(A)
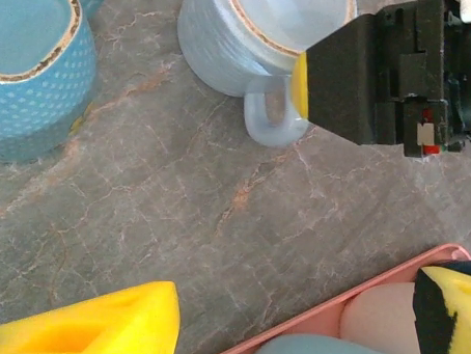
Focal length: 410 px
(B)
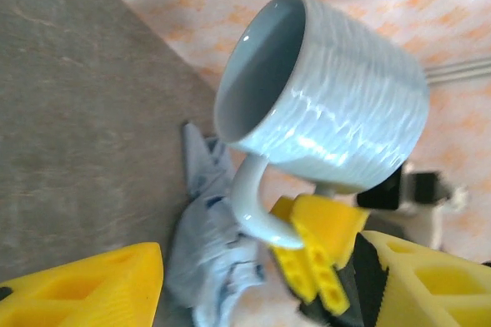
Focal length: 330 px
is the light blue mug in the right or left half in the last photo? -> right
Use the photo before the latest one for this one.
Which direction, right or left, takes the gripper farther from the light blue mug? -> right
